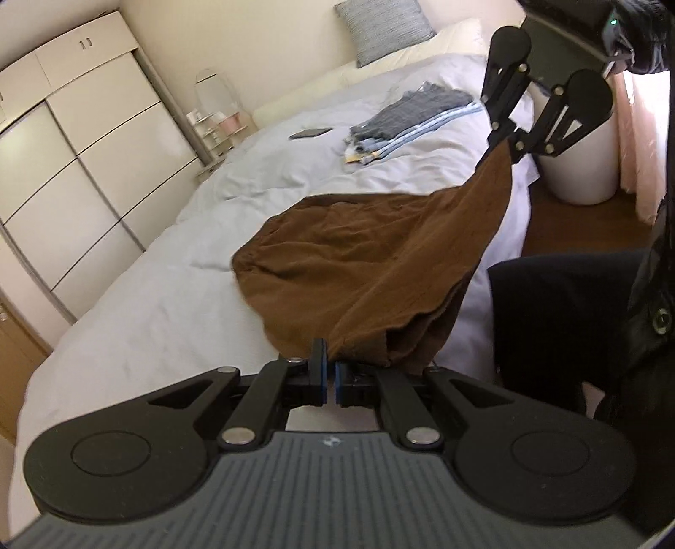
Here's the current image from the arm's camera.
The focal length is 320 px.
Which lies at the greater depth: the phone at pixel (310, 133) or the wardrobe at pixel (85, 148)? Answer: wardrobe
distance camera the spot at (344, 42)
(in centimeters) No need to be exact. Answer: 132
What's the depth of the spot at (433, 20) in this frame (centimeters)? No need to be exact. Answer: 103
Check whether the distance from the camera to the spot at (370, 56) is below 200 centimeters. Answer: Yes
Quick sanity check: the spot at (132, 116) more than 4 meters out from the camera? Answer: No
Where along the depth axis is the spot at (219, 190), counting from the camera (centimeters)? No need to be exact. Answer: 114
